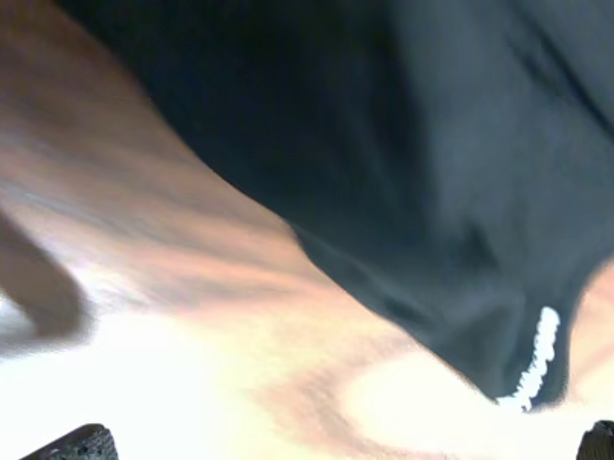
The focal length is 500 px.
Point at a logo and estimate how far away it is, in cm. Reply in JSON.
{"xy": [544, 343], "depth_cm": 24.8}
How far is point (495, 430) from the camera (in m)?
0.250
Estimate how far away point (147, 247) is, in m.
0.113
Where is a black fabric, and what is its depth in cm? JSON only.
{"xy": [470, 136], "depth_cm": 16.9}
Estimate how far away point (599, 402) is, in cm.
33.2
